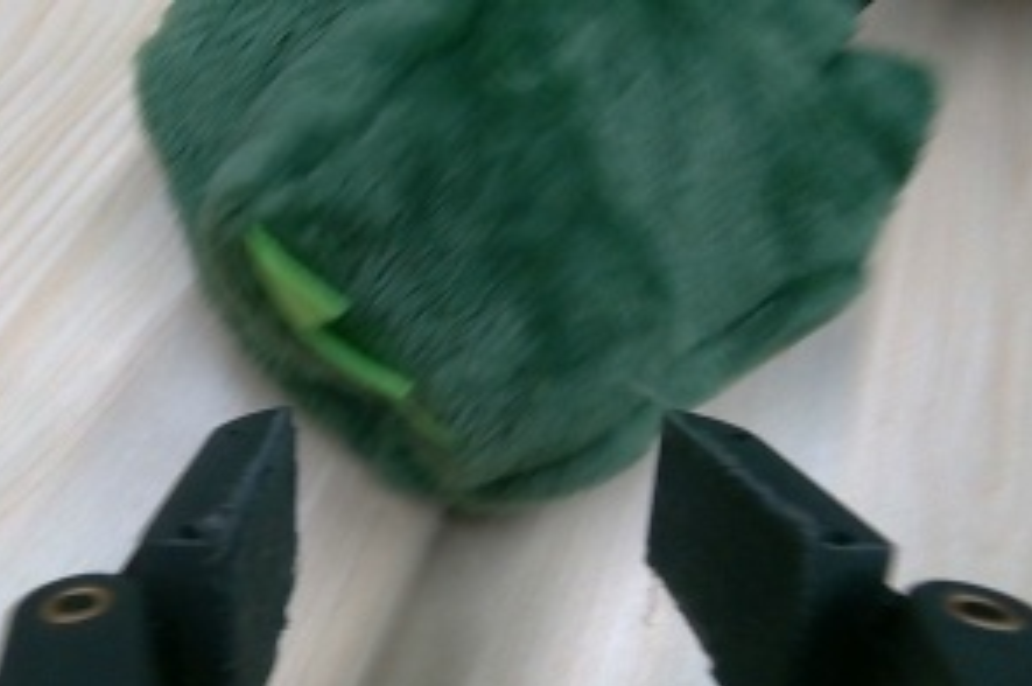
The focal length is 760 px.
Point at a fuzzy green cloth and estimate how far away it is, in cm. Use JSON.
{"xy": [536, 201], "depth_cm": 13.3}
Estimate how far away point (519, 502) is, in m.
0.16
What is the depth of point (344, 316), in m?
0.14
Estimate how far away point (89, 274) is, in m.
0.18
